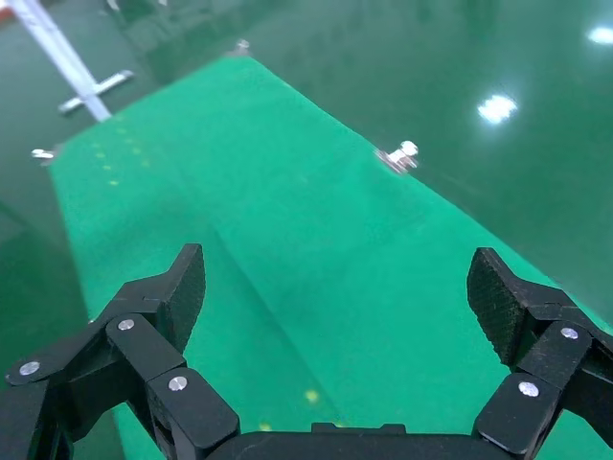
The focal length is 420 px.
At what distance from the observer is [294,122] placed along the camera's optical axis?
87.5 cm

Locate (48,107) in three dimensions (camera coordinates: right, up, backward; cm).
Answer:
(-154.0, 72.9, -250.8)

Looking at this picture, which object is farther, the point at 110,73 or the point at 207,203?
the point at 110,73

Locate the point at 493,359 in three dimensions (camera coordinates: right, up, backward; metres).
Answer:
(0.227, -0.158, -0.499)

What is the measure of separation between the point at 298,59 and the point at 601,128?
1.446 metres

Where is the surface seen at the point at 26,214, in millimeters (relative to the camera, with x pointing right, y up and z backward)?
(-1303, 73, -1951)

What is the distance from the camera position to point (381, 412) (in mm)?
501

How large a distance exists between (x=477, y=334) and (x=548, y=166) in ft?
1.149

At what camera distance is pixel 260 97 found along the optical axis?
96.2cm

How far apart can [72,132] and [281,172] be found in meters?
1.961

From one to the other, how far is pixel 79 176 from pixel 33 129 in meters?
1.805

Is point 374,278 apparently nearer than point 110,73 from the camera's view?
Yes

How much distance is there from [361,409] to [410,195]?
0.340 m

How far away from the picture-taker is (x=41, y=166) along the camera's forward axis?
7.064ft

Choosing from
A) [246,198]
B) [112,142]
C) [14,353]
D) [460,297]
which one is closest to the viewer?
[460,297]

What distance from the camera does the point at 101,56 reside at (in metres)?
2.792

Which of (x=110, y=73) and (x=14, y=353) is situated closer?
(x=14, y=353)

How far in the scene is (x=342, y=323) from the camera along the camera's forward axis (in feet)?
1.912

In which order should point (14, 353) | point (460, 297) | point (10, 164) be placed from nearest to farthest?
1. point (460, 297)
2. point (14, 353)
3. point (10, 164)

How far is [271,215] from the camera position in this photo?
74.0 centimetres

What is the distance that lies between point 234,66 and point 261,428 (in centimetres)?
87.2

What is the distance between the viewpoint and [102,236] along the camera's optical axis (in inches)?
32.87

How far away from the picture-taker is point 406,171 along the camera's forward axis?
2.377 ft
